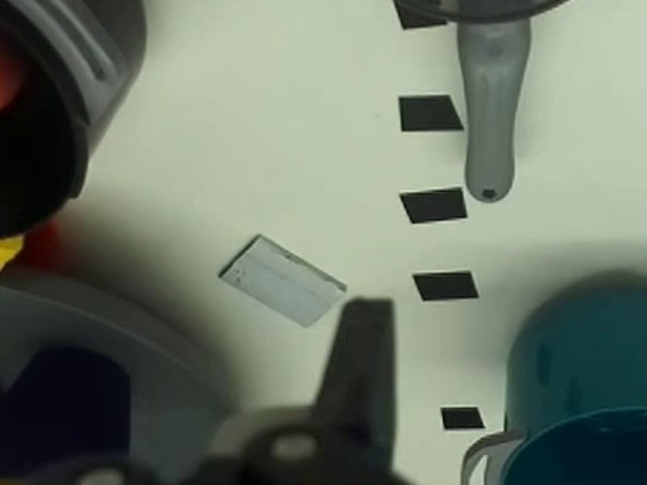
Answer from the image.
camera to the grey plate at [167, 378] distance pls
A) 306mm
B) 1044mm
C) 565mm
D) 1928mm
C
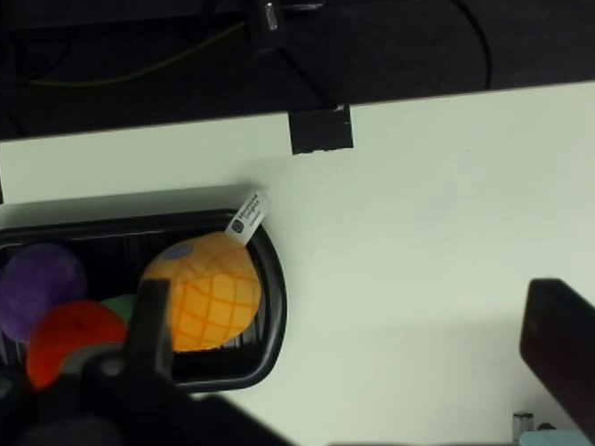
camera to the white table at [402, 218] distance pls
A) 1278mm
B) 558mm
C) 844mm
B
